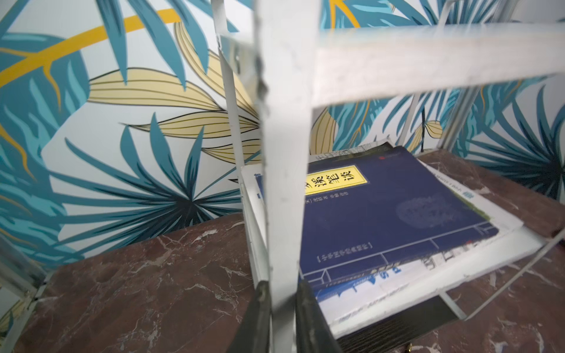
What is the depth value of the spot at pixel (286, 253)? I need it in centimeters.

6.7

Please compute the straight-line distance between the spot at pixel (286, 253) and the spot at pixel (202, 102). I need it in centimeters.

37.2

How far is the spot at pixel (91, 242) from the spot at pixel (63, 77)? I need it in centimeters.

30.5

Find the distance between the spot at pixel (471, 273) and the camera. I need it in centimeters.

15.9

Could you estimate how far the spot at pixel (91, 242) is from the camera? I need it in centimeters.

41.2

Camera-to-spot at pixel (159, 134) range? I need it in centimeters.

36.7

